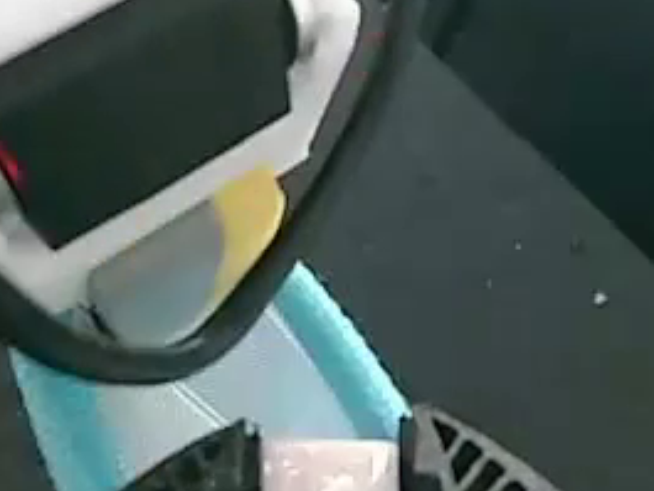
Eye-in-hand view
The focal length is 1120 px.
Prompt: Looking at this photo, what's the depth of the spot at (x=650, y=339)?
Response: 44.3 cm from the camera.

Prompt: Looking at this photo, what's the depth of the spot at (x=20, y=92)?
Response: 11.8 cm from the camera.

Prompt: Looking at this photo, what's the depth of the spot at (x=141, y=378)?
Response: 13.9 cm from the camera.

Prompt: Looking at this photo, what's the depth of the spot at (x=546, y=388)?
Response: 40.0 cm from the camera.

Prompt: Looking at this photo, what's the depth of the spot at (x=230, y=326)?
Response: 14.8 cm from the camera.

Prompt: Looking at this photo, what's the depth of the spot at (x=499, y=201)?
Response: 47.2 cm from the camera.

